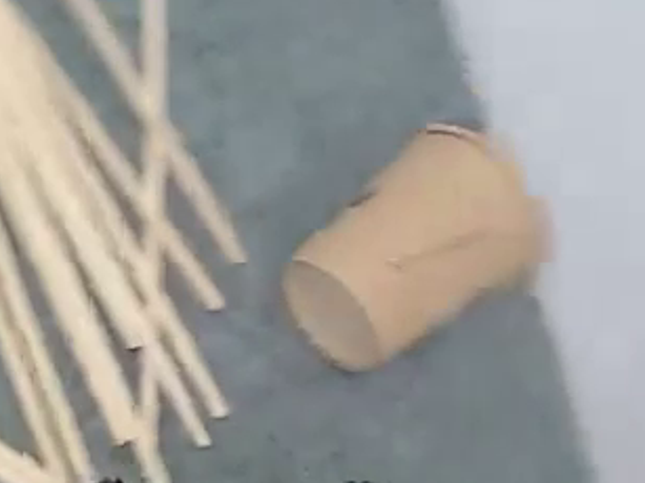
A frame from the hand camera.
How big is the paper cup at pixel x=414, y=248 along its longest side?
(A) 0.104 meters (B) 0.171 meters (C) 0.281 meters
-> A
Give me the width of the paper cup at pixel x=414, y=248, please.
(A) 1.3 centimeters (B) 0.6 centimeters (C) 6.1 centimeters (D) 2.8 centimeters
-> C
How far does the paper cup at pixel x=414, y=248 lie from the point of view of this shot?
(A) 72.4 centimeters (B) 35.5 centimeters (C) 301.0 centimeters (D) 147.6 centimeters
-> B
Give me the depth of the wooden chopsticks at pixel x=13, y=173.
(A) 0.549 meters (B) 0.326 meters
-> B
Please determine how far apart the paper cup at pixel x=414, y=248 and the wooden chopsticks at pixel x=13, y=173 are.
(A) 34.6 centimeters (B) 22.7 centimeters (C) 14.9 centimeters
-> C
